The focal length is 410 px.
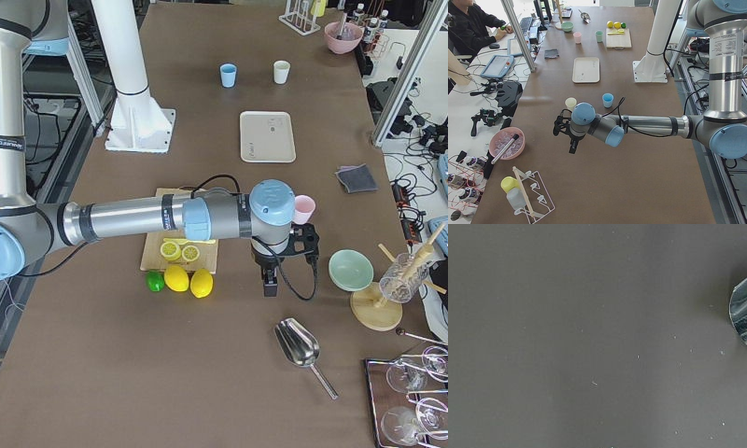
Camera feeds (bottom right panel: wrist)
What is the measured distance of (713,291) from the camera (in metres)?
0.362

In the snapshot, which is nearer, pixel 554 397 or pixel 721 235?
pixel 721 235

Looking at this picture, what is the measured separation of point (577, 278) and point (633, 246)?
60mm

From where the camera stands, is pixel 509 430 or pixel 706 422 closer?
pixel 706 422

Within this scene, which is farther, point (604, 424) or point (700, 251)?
point (604, 424)

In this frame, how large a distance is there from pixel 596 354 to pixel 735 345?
0.413 ft

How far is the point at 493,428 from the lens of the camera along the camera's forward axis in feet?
1.337

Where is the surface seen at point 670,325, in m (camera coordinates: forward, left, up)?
(0.371, -0.066, 0.009)

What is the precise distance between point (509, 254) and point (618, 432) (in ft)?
0.636

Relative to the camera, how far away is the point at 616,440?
0.385 metres

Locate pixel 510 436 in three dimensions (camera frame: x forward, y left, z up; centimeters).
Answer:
(40.4, 7.9, -9.2)

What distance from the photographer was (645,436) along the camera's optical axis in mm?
379

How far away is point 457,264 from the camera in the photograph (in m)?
0.410

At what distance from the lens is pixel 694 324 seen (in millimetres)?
367

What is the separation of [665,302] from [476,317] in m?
0.180

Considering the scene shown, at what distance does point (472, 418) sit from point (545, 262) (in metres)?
0.160

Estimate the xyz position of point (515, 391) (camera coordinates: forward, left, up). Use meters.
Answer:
(0.402, 0.075, -0.051)

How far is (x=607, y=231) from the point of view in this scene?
380 mm

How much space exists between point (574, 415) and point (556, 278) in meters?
0.128

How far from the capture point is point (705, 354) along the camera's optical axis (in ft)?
1.200

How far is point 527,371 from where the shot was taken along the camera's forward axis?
1.310 feet
